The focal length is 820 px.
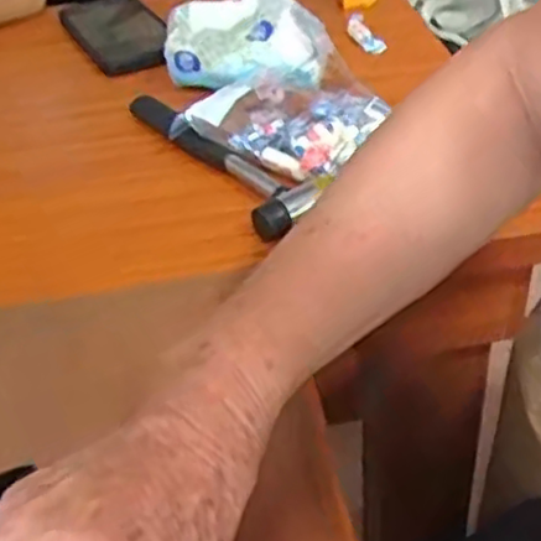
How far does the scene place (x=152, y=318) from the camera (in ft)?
1.623

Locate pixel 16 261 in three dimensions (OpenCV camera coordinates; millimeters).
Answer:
(-162, -6, 531)

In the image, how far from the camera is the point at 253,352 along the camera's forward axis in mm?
306

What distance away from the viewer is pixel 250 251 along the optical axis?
1.690 feet

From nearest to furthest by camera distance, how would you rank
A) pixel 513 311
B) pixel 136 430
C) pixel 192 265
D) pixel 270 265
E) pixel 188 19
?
pixel 136 430 < pixel 270 265 < pixel 192 265 < pixel 513 311 < pixel 188 19

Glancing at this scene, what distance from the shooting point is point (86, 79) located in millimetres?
703

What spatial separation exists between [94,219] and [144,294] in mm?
97

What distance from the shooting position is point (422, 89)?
14.31 inches

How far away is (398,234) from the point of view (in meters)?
0.344

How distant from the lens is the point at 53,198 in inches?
22.99

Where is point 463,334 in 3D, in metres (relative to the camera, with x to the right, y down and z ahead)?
(0.140, 0.046, 0.592)

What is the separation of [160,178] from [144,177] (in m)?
0.012

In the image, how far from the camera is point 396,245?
346 millimetres

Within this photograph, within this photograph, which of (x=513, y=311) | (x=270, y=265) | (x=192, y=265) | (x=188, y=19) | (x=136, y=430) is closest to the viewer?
(x=136, y=430)

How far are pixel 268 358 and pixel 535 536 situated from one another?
25.6 centimetres

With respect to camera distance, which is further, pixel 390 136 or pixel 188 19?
pixel 188 19

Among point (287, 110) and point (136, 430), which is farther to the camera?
point (287, 110)

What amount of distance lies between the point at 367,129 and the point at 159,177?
0.154m

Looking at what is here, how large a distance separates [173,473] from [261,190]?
32.4 cm

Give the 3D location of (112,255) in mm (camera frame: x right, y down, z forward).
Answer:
(-103, -10, 536)

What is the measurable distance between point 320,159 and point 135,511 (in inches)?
13.40

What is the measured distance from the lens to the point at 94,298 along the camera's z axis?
1.588 ft

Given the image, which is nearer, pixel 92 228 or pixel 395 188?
pixel 395 188
